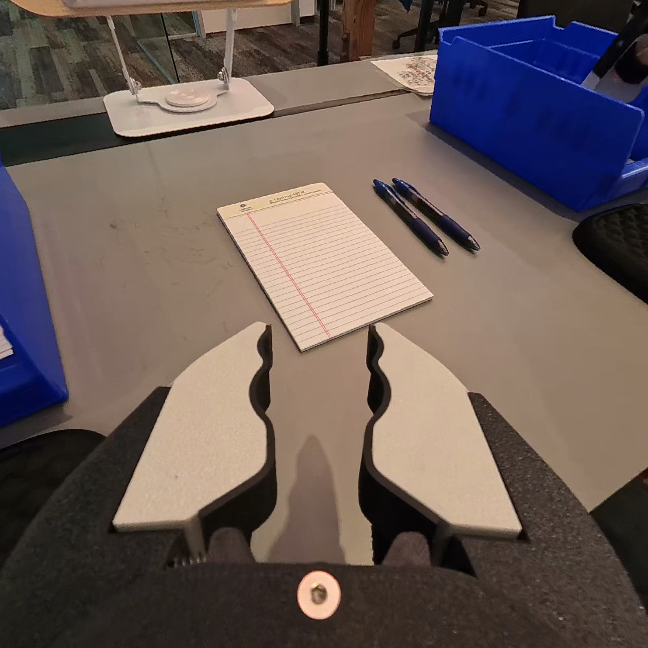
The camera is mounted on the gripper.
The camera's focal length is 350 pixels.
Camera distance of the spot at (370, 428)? Estimated at 8.1 centimeters.
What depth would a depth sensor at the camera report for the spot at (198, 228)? Depth: 36.4 centimeters.
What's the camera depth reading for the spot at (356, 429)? Around 22.7 centimeters.
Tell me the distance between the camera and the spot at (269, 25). The camera is 371.3 centimeters from the spot at (269, 25).
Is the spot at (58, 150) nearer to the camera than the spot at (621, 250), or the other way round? the spot at (621, 250)
